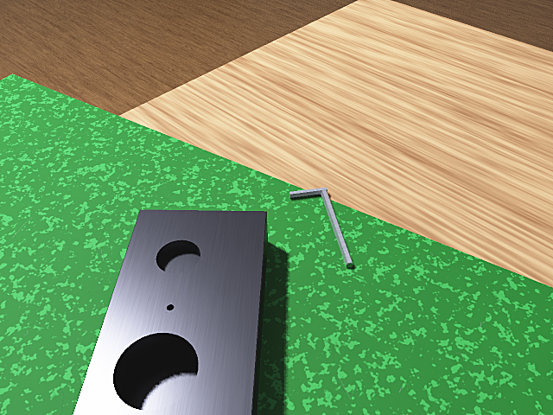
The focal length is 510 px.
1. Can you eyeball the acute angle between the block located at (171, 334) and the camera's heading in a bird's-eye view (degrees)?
3
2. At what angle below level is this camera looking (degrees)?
44
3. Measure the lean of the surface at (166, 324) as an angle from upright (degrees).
90
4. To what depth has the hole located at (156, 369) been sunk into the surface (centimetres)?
2.4
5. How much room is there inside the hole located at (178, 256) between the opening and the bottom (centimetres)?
0.9
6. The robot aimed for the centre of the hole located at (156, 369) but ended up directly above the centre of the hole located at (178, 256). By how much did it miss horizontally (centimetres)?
7.3
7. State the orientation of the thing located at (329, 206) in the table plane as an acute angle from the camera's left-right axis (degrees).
80
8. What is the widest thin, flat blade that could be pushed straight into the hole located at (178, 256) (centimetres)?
2.6
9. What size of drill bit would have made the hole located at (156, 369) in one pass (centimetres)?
4.2
